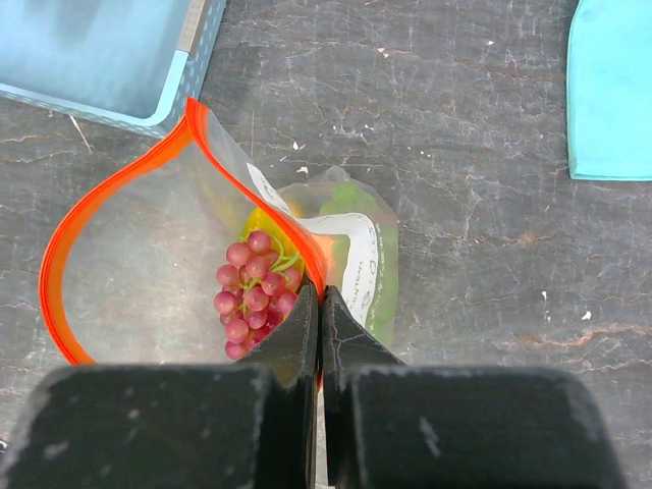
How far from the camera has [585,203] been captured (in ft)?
1.29

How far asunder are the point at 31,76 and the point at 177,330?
0.943 ft

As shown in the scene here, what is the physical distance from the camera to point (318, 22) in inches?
15.52

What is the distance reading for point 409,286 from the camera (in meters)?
0.39

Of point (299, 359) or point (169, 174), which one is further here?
point (169, 174)

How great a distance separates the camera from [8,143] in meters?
0.39

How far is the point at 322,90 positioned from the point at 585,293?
33.0 cm

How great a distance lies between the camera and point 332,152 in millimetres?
391

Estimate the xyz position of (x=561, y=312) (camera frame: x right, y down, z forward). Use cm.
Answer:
(23.3, 6.6, 39.0)

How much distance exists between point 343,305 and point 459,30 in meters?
0.38

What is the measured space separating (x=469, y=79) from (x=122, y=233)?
37.5 cm

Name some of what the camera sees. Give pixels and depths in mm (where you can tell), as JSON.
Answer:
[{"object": "bag", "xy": [143, 255], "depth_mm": 385}, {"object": "zipper", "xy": [272, 211]}]

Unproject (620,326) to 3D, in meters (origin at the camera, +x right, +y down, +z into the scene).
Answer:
(0.293, 0.080, 0.390)

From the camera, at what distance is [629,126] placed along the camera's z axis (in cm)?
38.9

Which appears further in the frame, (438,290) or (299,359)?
(438,290)

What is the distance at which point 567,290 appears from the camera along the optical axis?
0.39 meters

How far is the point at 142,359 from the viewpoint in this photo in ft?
1.26
